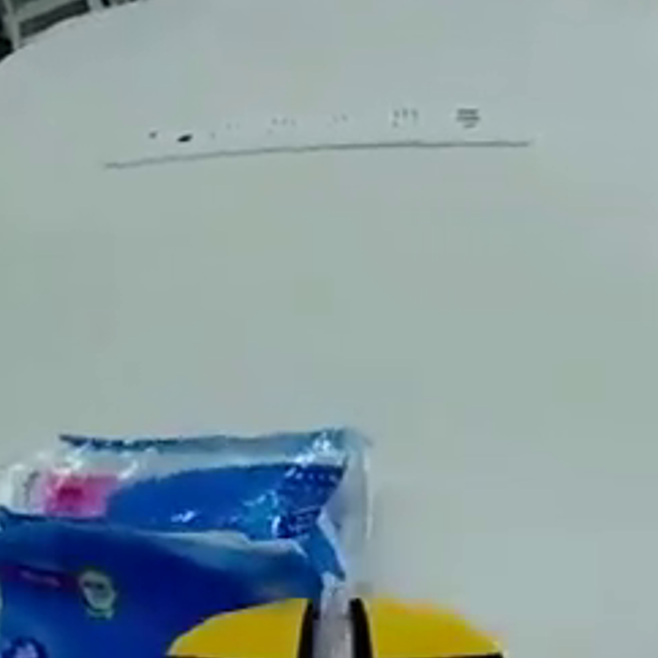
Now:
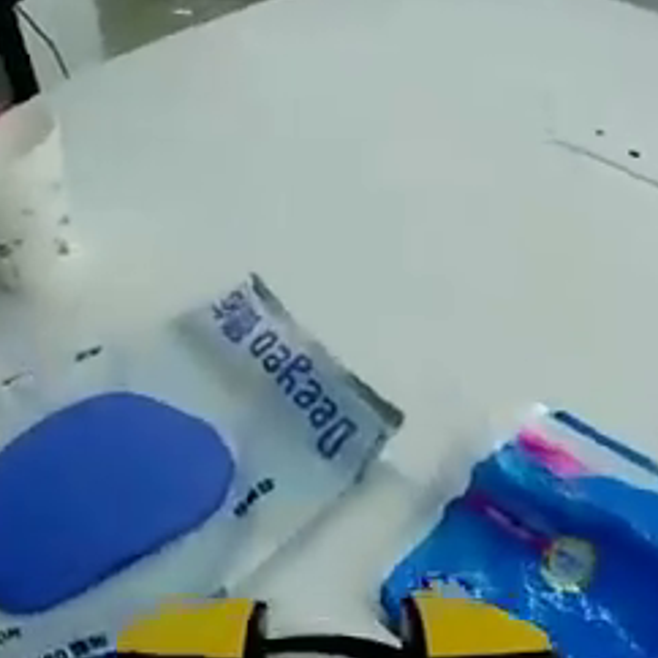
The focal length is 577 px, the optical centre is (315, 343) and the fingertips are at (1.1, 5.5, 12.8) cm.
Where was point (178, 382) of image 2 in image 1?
out of view
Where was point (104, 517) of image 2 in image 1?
out of view
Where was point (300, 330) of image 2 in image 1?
out of view
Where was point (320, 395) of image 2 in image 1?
out of view
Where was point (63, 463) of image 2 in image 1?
out of view
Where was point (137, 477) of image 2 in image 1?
out of view
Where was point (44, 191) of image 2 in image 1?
out of view
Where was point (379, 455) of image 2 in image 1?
out of view
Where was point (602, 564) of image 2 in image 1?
[119, 580]
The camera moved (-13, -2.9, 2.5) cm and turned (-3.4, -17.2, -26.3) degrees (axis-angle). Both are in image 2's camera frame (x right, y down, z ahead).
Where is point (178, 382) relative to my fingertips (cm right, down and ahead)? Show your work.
In image 1: out of view, so can't triangulate
Estimated depth ≈ 23.0 cm
Right of the camera = (x − centre x) × depth ÷ focal length = (178 − 315) × 23.0 ÷ 577 = -5.5 cm
Down from the camera = (y − centre y) × depth ÷ focal length = (382 − 343) × 23.0 ÷ 577 = 1.6 cm
Offset = (right, down, depth) − fingertips = (-5.5, 1.6, 23.0) − (1.1, 5.5, 12.8) = (-6.6, -3.9, 10.2) cm
Would closing now pinch that exact spot? no
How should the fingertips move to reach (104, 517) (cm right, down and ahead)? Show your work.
In image 1: out of view, so can't triangulate
Estimated depth ≈ 19.0 cm
Right of the camera ≈ -7.6 cm
Down from the camera ≈ 6.3 cm
Offset = (right, down, depth) − fingertips = (-7.6, 6.3, 19.0) − (1.1, 5.5, 12.8) = (-8.7, 0.8, 6.2) cm
Would closing now pinch that exact spot? no
